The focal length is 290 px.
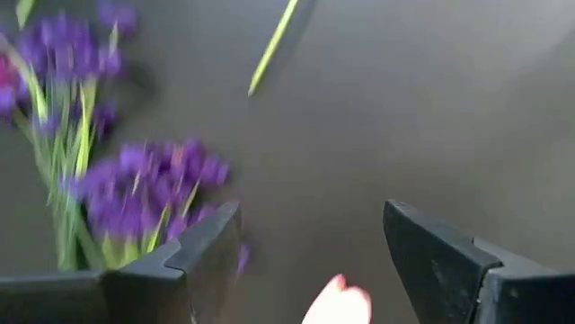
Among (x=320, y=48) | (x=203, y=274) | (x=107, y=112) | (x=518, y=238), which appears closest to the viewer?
(x=203, y=274)

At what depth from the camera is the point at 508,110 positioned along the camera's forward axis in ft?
0.627

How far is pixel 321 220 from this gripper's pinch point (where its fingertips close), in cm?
10.2

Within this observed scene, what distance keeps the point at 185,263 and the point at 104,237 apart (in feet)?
0.759

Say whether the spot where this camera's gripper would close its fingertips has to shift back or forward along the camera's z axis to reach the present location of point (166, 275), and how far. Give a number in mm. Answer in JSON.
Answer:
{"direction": "back", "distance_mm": 53}

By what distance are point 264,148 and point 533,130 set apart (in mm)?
181

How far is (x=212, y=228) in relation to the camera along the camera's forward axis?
79 millimetres

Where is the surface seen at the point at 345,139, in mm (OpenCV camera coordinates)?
(38, -16, 212)

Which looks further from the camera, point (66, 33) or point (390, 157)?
point (66, 33)

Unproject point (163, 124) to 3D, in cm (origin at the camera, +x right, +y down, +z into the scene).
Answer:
(-11.0, -3.2, 24.7)

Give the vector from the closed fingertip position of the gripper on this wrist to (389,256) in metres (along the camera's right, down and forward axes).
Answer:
(0.054, 0.044, 0.086)

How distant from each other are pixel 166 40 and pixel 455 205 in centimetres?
26.7

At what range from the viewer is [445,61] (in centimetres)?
20.4

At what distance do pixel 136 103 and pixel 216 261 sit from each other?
8.97 inches

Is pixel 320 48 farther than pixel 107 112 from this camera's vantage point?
No

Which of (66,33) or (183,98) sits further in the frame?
(66,33)

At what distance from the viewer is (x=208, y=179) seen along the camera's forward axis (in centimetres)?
22.9

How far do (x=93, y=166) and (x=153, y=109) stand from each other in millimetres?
76

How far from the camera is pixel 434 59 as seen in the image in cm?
20.5

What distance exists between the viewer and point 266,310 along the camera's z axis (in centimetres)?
20.9

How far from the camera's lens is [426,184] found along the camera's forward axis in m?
0.196

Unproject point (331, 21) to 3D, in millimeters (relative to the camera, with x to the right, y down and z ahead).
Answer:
(30, -110, 226)

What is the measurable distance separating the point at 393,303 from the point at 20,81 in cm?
37.8

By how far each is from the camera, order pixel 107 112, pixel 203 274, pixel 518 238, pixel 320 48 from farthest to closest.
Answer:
pixel 107 112, pixel 320 48, pixel 518 238, pixel 203 274

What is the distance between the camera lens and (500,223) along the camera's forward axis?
0.602ft

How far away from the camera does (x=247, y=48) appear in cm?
23.9

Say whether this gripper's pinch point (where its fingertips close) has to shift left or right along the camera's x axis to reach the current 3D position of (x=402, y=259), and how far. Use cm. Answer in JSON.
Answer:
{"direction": "right", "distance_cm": 2.4}
